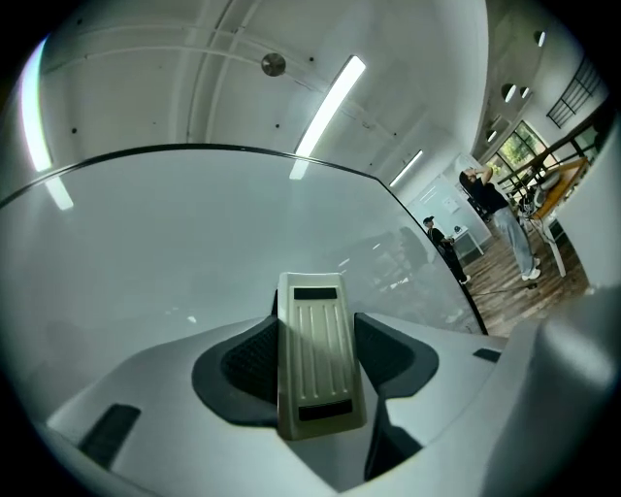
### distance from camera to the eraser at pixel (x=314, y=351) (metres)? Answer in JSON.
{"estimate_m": 0.078}

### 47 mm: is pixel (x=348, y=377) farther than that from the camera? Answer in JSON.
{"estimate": true}

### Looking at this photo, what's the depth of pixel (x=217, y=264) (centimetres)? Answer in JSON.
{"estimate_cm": 11.5}

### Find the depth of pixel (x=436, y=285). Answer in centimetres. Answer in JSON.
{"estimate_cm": 29.8}

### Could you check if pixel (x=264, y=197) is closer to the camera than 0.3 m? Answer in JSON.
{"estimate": true}

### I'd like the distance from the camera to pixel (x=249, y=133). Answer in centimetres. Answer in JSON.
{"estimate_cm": 172.6}

